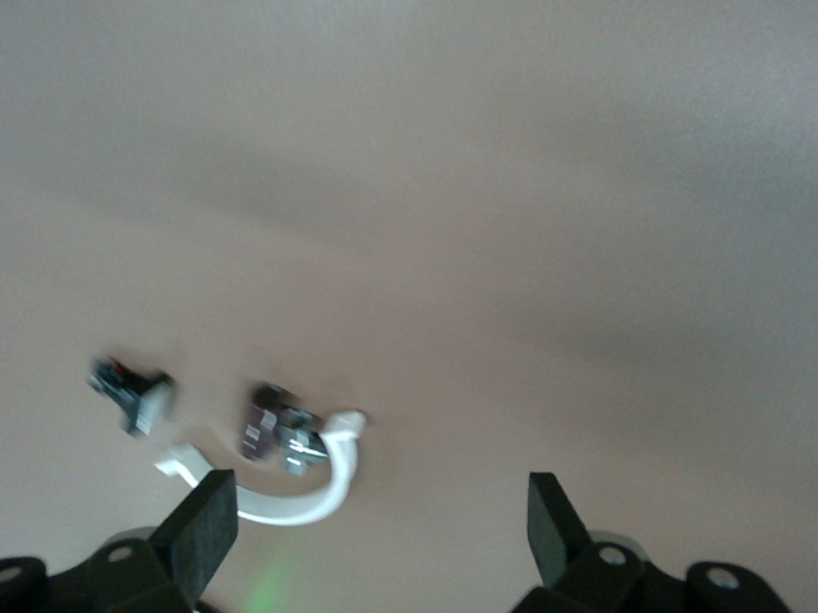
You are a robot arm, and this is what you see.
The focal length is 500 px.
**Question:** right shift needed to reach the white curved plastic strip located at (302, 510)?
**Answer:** no

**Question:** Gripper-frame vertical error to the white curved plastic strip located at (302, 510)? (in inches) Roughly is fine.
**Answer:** 6 in down

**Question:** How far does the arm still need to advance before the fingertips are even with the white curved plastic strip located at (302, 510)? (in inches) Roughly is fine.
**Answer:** 11 in

